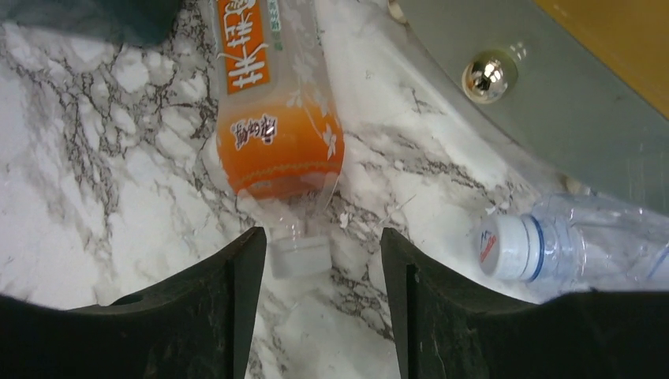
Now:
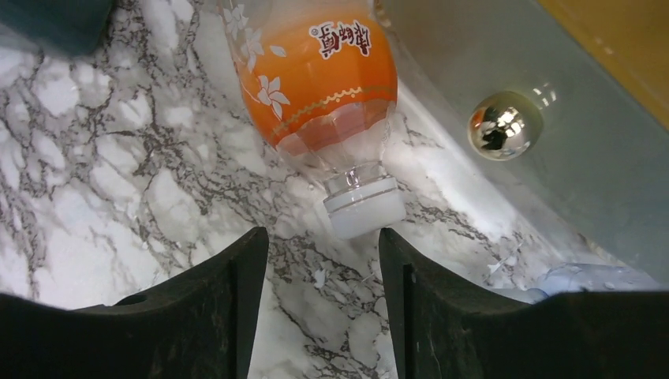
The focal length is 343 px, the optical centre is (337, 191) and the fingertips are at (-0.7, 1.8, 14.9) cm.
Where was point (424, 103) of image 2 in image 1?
[429, 79]
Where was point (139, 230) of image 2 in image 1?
[194, 182]
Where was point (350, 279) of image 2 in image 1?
[370, 220]
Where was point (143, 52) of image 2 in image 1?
[201, 42]
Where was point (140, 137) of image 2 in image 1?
[197, 108]
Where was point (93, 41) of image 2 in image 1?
[161, 34]
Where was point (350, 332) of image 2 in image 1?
[370, 265]
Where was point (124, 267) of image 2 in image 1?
[181, 212]
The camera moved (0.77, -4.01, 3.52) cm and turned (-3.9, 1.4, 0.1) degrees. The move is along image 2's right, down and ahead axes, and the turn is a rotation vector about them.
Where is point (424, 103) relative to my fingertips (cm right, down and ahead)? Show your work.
Same point in image 1: (429, 79)
Lens distortion: small
Without the rotation = (429, 79) rotated by (3.9, -1.4, -0.1) degrees = (422, 53)
Disparity in y = 53 − 103 = -50 px
Pixels from centre = 53 − 191 = -138 px
Depth = (focal length × move down − pixels from centre × move ahead) / disparity = (343 × (-4.01) − (-138) × 3.52) / (-50) = (-1375.43 − (-485.76)) / (-50) = -889.67 / (-50) = 17.8 cm
Right of the camera = (x − centre x) × depth / focal length = (424 − 337) × 17.8 / 343 = 4.5 cm
Down from the camera = (y − centre y) × depth / focal length = (103 − 191) × 17.8 / 343 = -4.6 cm
From the fingertips = (right, down, depth) − fingertips = (4.5, -4.6, 17.8) − (-0.7, 1.8, 14.9) = (5.2, -6.4, 2.9) cm
Between the fingers? no
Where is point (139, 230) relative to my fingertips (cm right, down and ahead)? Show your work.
Same point in image 1: (194, 182)
Lens distortion: small
Without the rotation = (194, 182) rotated by (3.9, -1.4, -0.1) degrees = (183, 159)
Disparity in y = 159 − 230 = -71 px
Pixels from centre = 159 − 191 = -32 px
Depth = (focal length × move down − pixels from centre × move ahead) / disparity = (343 × (-4.01) − (-32) × 3.52) / (-71) = (-1375.43 − (-112.64)) / (-71) = -1262.79 / (-71) = 17.8 cm
Right of the camera = (x − centre x) × depth / focal length = (139 − 337) × 17.8 / 343 = -10.3 cm
Down from the camera = (y − centre y) × depth / focal length = (230 − 191) × 17.8 / 343 = 2.0 cm
From the fingertips = (right, down, depth) − fingertips = (-10.3, 2.0, 17.8) − (-0.7, 1.8, 14.9) = (-9.6, 0.2, 2.9) cm
Between the fingers? no
